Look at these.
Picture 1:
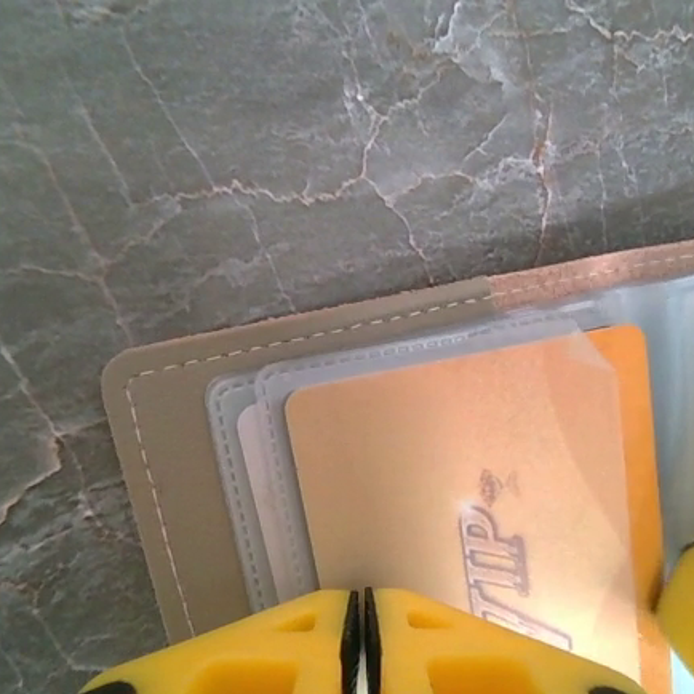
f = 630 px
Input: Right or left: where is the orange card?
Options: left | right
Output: right
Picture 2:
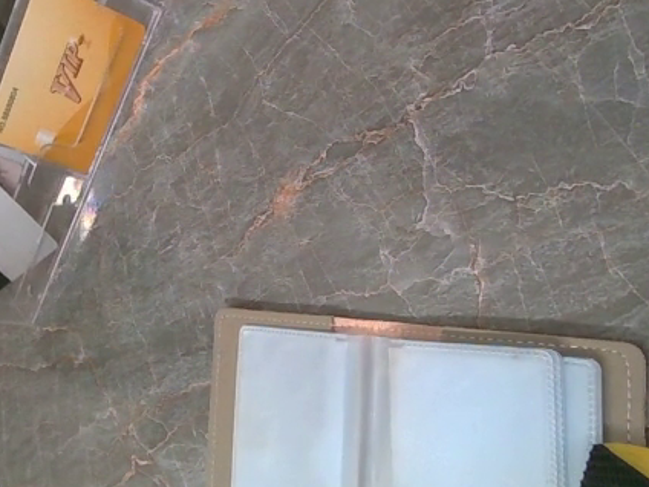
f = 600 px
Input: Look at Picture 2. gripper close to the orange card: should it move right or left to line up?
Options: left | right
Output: left
